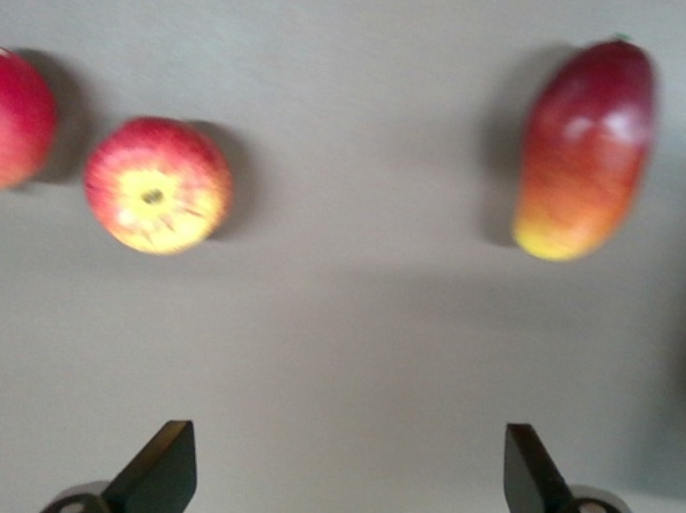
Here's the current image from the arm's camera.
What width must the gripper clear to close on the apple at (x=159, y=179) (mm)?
69 mm

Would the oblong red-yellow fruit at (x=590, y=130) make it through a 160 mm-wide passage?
yes

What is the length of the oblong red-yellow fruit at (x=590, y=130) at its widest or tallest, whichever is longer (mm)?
121 mm

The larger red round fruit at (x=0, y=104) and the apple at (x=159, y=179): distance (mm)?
85 mm

